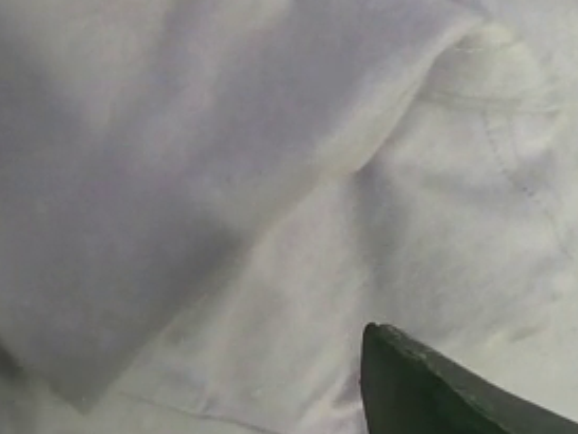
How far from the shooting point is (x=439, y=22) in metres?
0.180

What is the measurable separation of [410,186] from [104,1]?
8.6cm

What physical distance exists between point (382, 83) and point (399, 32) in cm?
1.3

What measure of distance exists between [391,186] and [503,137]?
3.3cm

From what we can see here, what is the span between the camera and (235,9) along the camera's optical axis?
15.9 cm

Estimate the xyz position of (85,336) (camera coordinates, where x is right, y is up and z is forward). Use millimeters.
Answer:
(-40, -23, 156)

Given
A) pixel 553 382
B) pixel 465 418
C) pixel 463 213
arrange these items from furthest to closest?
pixel 553 382, pixel 463 213, pixel 465 418

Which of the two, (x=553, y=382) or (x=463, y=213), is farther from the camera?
(x=553, y=382)

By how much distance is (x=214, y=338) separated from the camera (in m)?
0.183

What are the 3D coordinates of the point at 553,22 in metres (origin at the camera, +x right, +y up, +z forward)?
(0.061, 0.046, 0.203)

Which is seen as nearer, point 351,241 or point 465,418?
point 465,418

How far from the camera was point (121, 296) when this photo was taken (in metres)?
0.157

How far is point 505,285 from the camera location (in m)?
0.225

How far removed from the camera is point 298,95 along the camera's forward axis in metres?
0.169

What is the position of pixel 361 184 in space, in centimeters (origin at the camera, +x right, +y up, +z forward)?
(1.6, 0.7, 18.9)

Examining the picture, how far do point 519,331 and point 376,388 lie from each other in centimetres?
10.5

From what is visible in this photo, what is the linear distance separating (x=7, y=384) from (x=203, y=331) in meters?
0.044

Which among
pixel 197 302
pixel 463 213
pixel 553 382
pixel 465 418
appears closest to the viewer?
pixel 465 418

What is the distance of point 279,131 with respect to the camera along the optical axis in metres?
0.166

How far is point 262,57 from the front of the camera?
0.542 feet

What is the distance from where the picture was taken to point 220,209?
16.2 cm

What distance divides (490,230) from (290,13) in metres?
0.083

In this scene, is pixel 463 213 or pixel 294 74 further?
pixel 463 213
